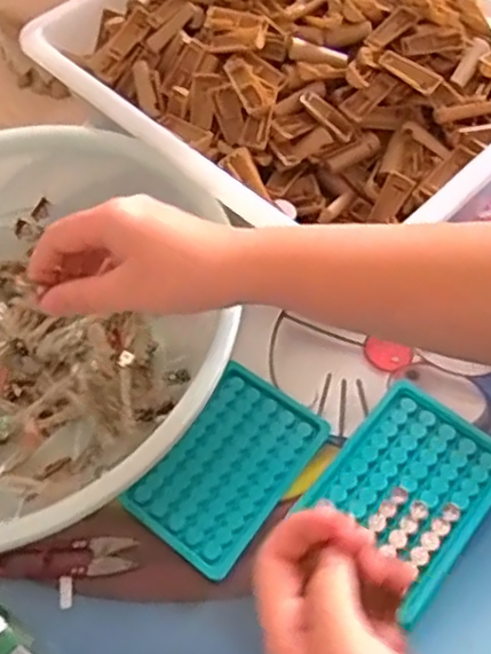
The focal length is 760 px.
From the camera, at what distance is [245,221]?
0.53m

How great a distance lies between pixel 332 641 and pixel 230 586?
20.0cm

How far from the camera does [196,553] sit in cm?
52.0

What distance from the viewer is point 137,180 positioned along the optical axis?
63.7 centimetres

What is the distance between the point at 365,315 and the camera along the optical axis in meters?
0.42

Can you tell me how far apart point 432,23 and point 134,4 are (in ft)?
0.86

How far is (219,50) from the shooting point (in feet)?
1.95

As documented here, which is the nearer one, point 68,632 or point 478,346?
point 478,346

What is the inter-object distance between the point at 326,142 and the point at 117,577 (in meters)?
0.35

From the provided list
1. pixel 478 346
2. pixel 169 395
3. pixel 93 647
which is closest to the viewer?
pixel 478 346

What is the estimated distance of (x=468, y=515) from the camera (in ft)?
1.63

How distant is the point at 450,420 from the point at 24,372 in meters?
0.32

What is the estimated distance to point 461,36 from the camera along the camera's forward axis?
606 mm

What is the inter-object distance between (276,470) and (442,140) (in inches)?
11.31

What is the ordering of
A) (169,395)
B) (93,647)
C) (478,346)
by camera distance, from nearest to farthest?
(478,346)
(93,647)
(169,395)

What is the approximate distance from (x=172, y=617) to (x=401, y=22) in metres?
0.49

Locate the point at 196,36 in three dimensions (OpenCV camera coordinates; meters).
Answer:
(-0.041, -0.243, 0.609)

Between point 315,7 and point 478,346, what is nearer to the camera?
point 478,346

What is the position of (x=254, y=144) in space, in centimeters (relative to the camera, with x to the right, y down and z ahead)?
(0.7, -14.2, 57.6)

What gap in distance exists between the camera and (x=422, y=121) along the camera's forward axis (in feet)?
1.99

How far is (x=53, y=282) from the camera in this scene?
0.44 meters

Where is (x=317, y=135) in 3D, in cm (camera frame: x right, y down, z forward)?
(5.8, -15.3, 58.9)
